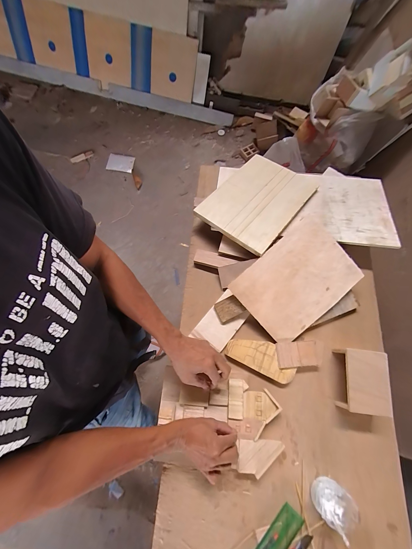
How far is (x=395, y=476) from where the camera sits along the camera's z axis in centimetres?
47.4

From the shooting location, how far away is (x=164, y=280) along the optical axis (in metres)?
1.420

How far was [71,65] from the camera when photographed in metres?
1.688

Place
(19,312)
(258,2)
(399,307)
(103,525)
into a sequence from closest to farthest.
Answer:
1. (19,312)
2. (399,307)
3. (103,525)
4. (258,2)

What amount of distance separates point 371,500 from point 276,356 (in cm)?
34.5

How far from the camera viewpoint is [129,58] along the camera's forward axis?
5.262 feet

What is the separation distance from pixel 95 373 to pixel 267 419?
380mm

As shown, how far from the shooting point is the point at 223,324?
22.29 inches

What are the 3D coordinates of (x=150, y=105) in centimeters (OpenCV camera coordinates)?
(-43.9, -132.6, 176.0)

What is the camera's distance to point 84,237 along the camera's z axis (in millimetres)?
332

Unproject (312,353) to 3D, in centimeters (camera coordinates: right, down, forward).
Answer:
(26.2, 19.6, 53.9)

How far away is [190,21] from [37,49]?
115.6cm

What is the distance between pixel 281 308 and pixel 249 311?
0.266 ft

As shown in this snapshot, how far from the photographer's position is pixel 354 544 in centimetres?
43.3

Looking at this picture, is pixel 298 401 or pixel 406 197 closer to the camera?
pixel 298 401

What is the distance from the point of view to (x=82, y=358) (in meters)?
0.324

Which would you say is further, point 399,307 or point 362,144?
point 362,144

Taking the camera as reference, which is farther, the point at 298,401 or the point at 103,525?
the point at 103,525

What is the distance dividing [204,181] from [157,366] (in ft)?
3.372

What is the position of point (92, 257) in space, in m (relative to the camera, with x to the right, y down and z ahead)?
(-0.199, -0.028, 0.382)

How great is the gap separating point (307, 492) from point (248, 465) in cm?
14.4

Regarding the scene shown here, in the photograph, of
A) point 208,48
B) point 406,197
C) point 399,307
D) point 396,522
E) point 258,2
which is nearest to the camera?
point 396,522

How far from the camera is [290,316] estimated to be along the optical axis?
0.554m
